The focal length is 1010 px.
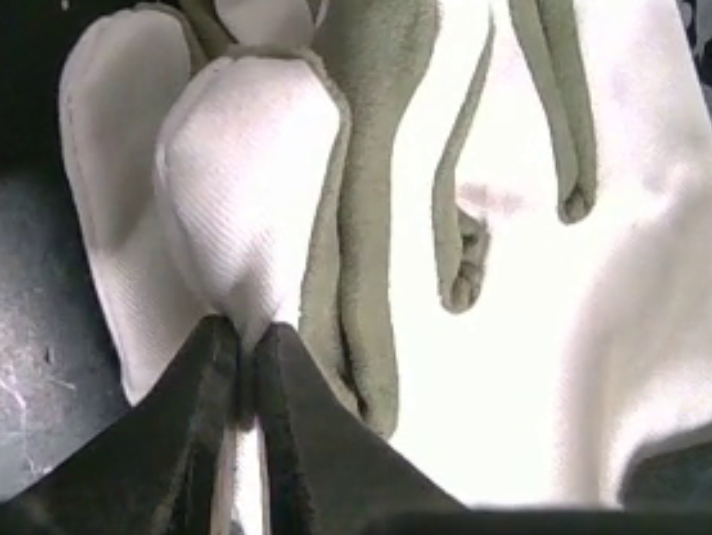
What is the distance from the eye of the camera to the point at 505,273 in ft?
0.661

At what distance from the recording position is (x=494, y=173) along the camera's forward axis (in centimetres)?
19.7

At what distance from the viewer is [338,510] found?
0.079 m

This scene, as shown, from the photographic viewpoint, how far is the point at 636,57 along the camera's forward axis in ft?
0.666

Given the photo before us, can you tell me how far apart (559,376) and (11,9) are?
13.0 cm

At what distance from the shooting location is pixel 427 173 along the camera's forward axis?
0.153 metres

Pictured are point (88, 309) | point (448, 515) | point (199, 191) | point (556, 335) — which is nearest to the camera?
point (448, 515)

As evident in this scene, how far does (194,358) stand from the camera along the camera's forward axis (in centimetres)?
12.2

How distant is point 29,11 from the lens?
0.162 meters

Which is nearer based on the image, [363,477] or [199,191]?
[363,477]

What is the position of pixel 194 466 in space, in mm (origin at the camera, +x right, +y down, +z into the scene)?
(-15, 18, 90)

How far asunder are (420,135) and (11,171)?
0.072 m

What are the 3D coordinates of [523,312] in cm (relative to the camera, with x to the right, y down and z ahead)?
(3.3, 0.9, 20.6)

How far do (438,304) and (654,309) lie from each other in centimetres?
6.2

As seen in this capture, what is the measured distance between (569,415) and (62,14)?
131 millimetres

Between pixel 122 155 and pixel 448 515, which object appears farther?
pixel 122 155

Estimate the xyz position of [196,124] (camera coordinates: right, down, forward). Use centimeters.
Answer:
(-1.9, -1.7, 11.9)

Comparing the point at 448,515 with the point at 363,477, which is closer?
the point at 448,515

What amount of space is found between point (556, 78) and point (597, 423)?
0.243ft

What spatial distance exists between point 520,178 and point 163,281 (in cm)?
8.1

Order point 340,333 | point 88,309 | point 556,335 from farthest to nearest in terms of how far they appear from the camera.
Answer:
1. point 556,335
2. point 88,309
3. point 340,333

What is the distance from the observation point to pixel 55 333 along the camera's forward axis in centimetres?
18.3

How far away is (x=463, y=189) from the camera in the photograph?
196mm
